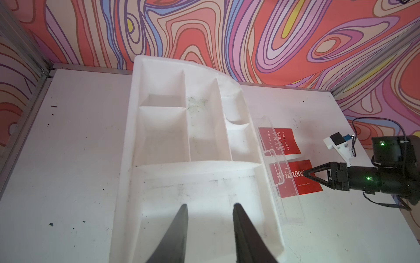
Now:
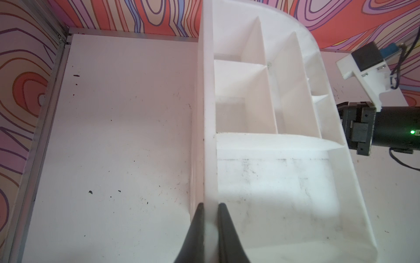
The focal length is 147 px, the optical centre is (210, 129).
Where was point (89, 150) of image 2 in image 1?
[56, 180]
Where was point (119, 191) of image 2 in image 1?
[84, 221]
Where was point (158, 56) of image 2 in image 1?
hidden
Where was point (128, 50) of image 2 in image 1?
[109, 84]
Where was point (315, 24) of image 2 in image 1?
[273, 67]
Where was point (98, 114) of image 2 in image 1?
[71, 142]
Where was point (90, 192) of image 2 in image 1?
[51, 224]
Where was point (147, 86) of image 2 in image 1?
[124, 117]
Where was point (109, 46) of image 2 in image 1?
[91, 80]
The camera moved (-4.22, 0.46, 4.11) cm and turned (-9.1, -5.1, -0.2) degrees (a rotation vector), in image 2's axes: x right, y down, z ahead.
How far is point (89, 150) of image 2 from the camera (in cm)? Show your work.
In image 1: (56, 180)
Lens distortion: small
With the camera's turn undone = (56, 180) rotated by (9.1, 5.1, 0.2) degrees = (86, 152)
Disparity in x = 86 - 89 = -3 px, too small to triangulate
Estimated depth ≈ 32.1 cm
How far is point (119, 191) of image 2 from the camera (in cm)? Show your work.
In image 1: (84, 221)
Lens distortion: small, but non-square pixels can throw off triangulation
Estimated depth ≈ 30.8 cm
